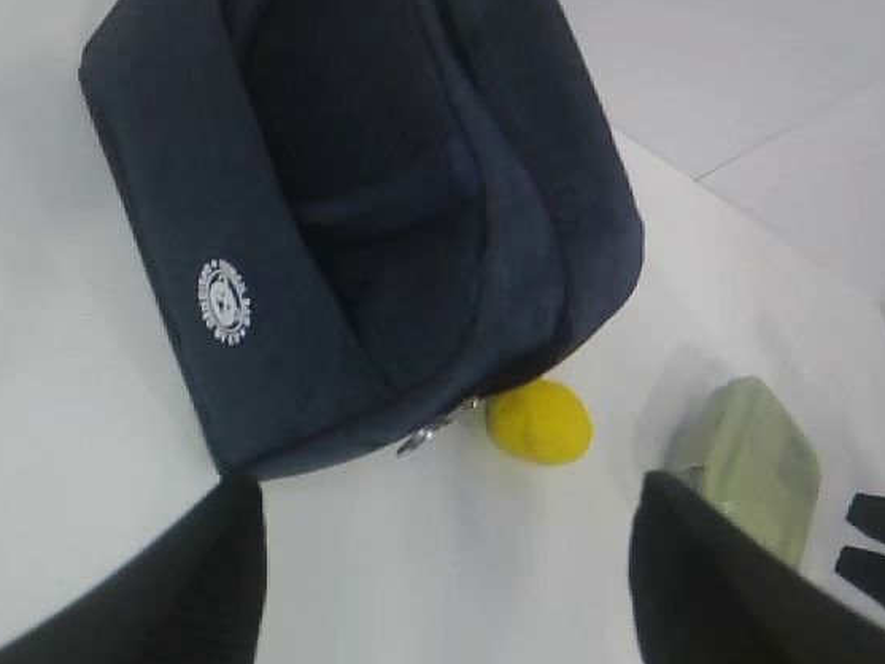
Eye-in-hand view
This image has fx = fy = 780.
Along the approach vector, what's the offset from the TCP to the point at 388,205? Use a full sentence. Measured along the approach axis, the fingertips are short of the point at 388,205 by 14.5 cm.
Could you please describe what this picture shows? A dark navy fabric item with a round white emblem lies on a pale surface, with a rounded yellow object, a small shiny piece and a light green item nearby, and dark gripper fingers at the bottom edge.
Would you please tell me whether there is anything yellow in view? Yes, there is something yellow in view.
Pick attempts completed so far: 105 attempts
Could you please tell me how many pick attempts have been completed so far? 105 attempts
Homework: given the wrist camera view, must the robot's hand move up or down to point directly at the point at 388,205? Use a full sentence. For the fingers to point right at the point at 388,205, the wrist-cam view says move up.
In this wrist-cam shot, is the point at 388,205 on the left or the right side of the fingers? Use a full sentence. The side of the gripper that the point at 388,205 is on is the left.
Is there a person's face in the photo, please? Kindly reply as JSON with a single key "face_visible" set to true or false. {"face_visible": false}
